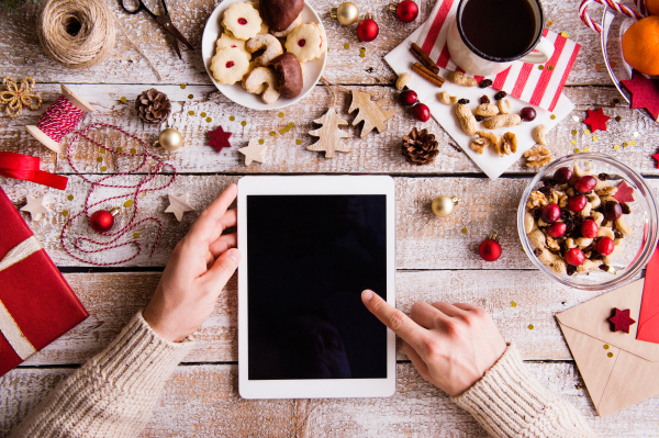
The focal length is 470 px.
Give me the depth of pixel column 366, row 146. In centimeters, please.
51.3 cm.
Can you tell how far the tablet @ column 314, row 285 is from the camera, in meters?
0.499 m.
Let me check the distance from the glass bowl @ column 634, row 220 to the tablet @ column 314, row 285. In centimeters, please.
36.0 cm.
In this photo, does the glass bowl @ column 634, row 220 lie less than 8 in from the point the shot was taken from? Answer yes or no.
No.
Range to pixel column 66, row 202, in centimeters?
51.0 cm.
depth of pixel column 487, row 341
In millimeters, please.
476 mm.
